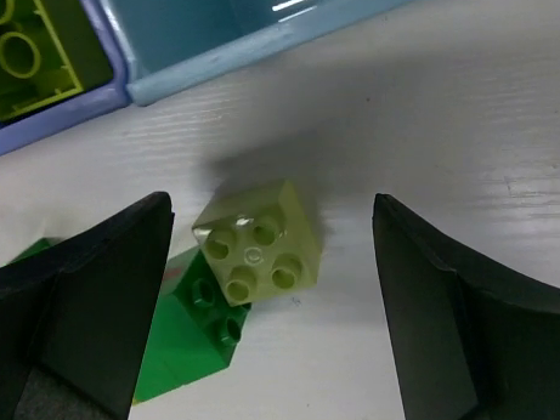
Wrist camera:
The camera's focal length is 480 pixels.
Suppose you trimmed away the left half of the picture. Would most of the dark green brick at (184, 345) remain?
no
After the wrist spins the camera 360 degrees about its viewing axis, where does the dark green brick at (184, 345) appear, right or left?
left
